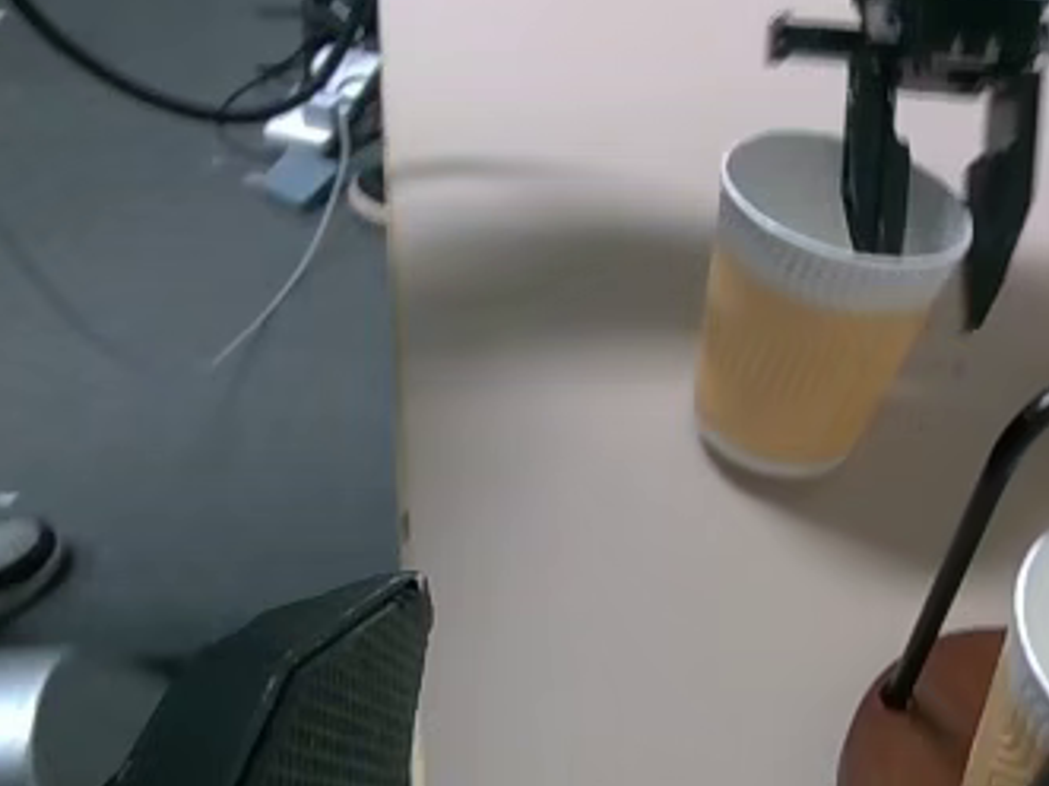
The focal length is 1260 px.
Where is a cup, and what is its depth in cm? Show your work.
Position in the image: (816, 321)
Edges: (708, 293), (925, 324)
Span in pixels = √((925 - 708)² + (324 - 293)²) = 219 px
Actual span ≈ 6.2 cm
Distance from the camera = focal length × actual span / span in pixels = 1260 × 6.2 / 219 = 35.7 cm
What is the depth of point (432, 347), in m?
0.419
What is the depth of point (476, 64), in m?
0.527
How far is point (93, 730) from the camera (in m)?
0.445
